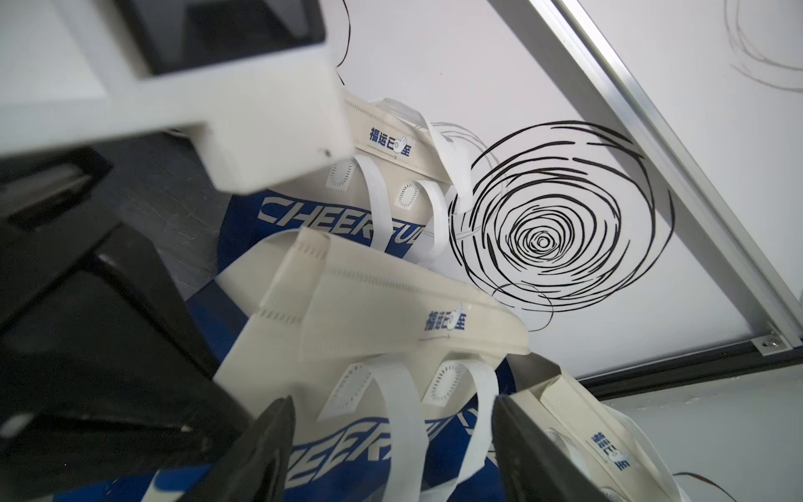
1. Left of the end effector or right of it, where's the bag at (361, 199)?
Left
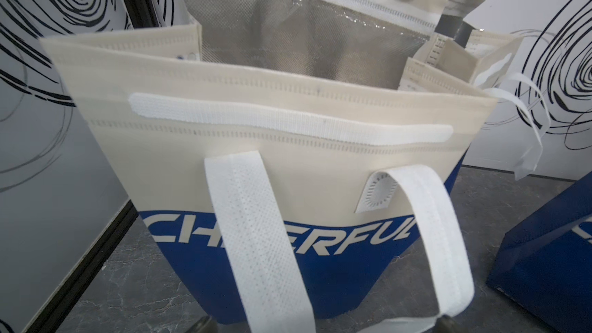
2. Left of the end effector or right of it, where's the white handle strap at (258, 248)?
Left
